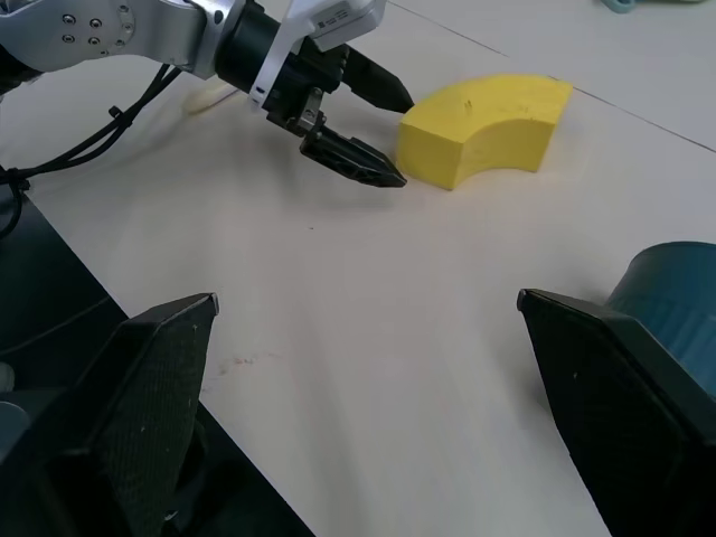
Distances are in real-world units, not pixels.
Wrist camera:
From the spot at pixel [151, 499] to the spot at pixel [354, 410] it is 19.3cm.
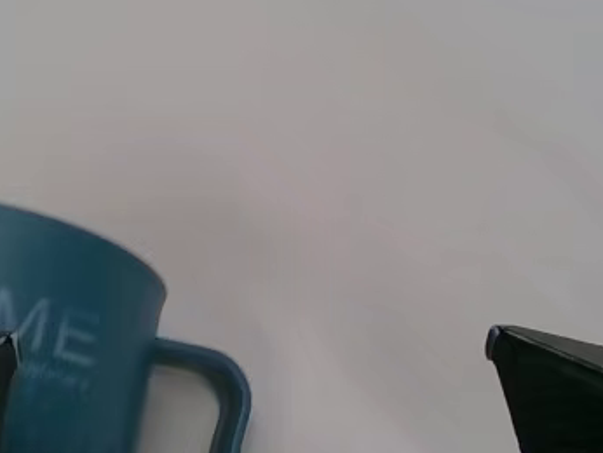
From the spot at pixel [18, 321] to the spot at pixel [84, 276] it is 1.7cm.
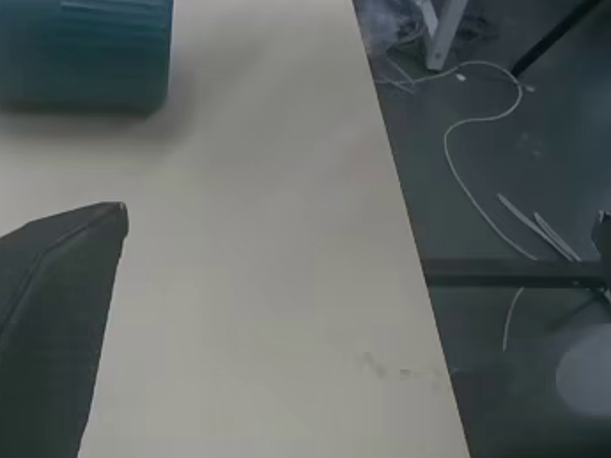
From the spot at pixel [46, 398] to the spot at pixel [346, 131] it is 32.3cm.
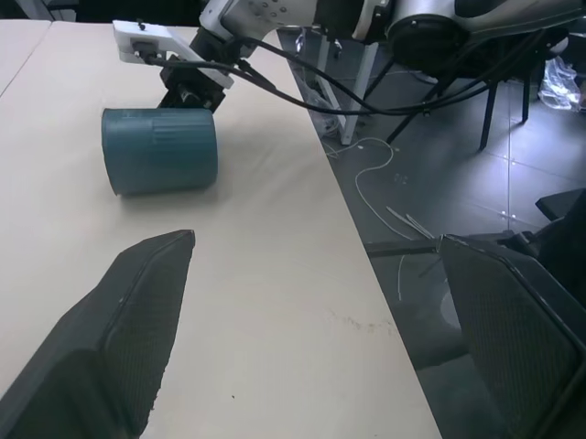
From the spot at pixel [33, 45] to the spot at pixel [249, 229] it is 53.6cm.
